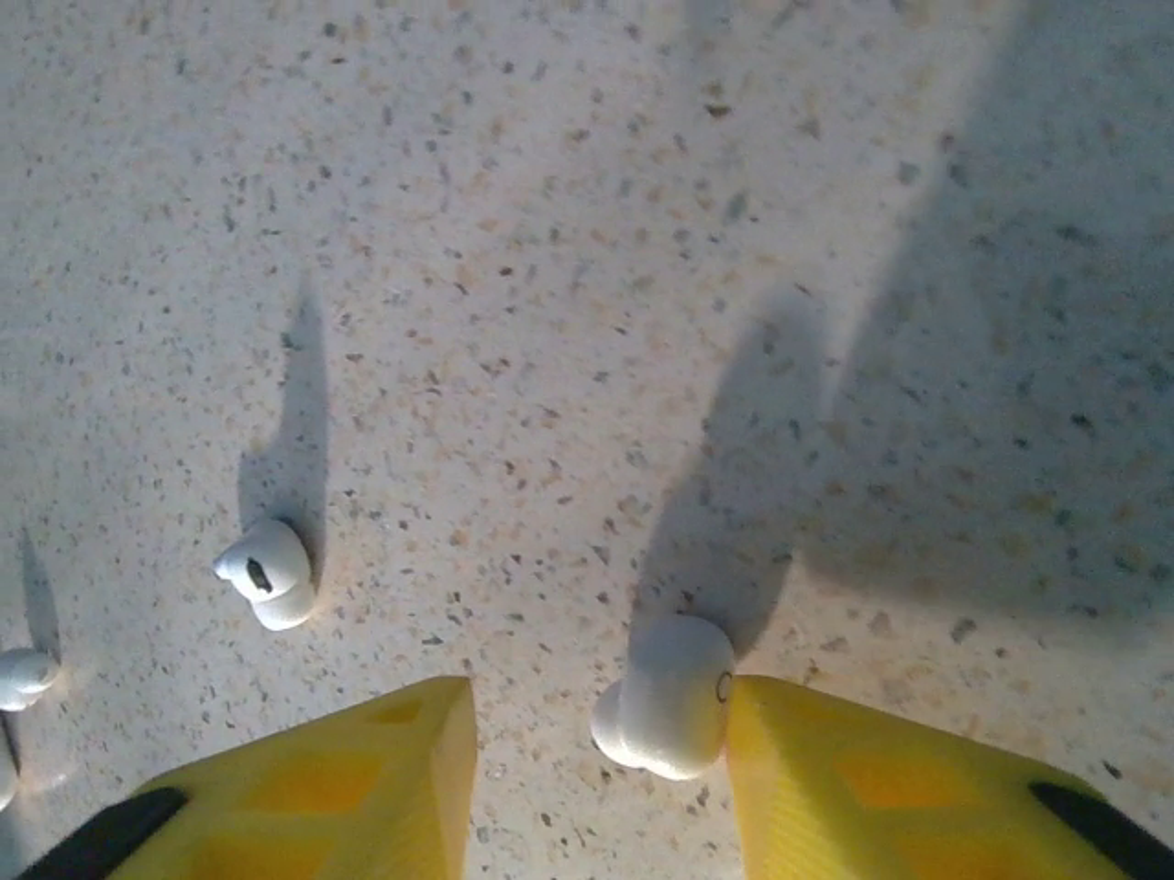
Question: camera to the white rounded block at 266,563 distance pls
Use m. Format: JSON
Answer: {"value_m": 0.142}

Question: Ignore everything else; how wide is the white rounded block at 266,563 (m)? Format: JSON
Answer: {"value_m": 0.015}

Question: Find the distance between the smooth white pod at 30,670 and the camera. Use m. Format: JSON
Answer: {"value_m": 0.238}

